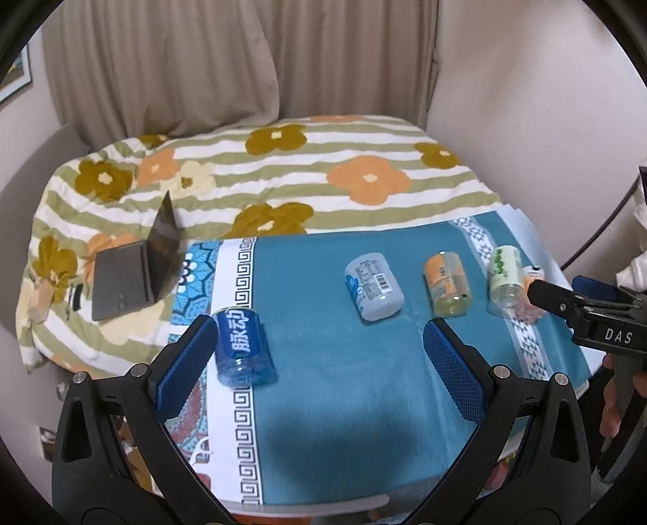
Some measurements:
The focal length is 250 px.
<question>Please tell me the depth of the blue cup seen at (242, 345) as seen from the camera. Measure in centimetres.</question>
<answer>Depth: 25.0 centimetres.</answer>
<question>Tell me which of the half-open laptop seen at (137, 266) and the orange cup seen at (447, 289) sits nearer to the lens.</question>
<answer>The orange cup.</answer>
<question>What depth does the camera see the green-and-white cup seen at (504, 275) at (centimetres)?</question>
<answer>The green-and-white cup seen at (504, 275) sits about 31.5 centimetres away.</answer>
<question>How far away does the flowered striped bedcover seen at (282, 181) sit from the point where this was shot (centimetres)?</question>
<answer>Around 83.0 centimetres.</answer>
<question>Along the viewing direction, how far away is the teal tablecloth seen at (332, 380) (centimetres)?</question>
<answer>It's 28.0 centimetres away.</answer>
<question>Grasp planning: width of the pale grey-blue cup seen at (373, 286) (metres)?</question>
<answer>About 0.062 metres, judging by the image.</answer>
